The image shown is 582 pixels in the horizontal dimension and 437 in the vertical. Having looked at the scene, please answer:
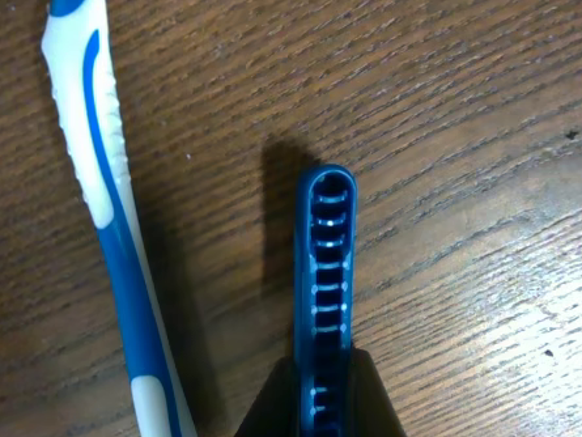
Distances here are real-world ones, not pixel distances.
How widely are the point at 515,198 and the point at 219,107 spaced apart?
67 mm

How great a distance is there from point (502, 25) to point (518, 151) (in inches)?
1.03

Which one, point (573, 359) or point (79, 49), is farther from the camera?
point (573, 359)

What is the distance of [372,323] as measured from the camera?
0.315ft

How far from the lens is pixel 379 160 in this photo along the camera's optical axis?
91 millimetres

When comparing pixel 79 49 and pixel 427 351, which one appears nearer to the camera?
pixel 79 49

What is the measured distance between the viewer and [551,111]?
0.09 meters

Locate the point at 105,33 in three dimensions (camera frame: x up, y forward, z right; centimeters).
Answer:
(3.4, 7.9, -3.4)

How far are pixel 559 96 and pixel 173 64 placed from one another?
81 millimetres

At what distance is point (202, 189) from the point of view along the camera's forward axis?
91 millimetres

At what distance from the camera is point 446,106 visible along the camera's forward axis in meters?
0.09

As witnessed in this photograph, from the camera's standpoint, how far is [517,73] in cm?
8.7

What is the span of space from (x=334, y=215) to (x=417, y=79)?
3.3 cm

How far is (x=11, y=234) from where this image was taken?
93 millimetres

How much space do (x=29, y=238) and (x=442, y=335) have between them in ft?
0.31

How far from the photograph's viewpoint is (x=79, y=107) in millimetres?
78

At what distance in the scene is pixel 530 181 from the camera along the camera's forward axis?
0.09 meters

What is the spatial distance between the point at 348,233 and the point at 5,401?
8.8 centimetres

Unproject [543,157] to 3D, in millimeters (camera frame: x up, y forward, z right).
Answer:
(13, 90, 55)

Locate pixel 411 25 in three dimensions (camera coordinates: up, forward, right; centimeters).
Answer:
(3.9, 8.6, 2.5)
